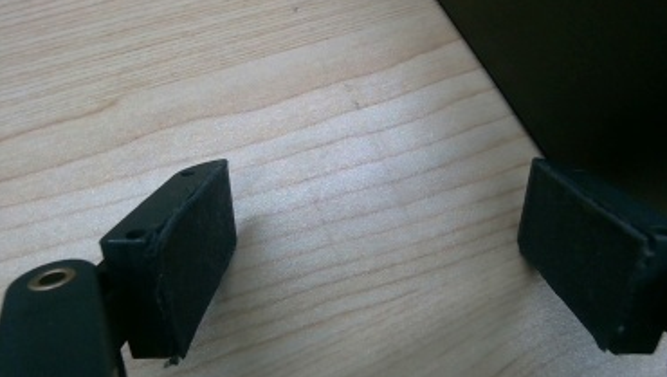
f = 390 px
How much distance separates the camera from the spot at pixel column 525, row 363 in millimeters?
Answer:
Around 87 mm
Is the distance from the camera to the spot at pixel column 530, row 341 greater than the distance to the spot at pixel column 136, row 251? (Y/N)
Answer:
Y
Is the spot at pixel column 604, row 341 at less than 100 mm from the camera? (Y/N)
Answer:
Y
